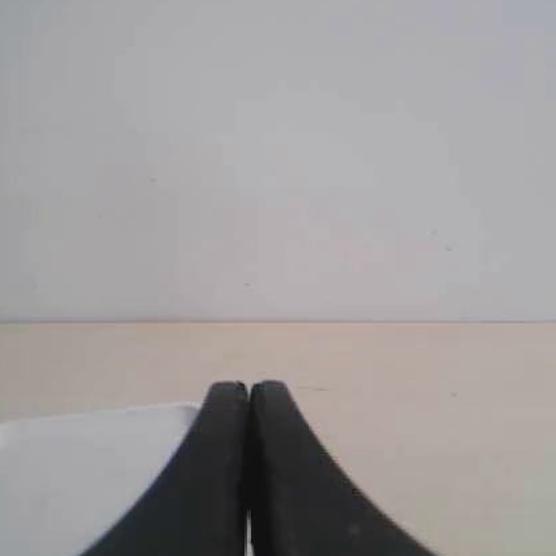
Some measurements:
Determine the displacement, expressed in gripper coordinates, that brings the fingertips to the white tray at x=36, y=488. Left: 14.7 cm / down: 26.0 cm / forward: 29.4 cm.
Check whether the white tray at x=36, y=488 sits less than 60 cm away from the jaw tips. Yes.
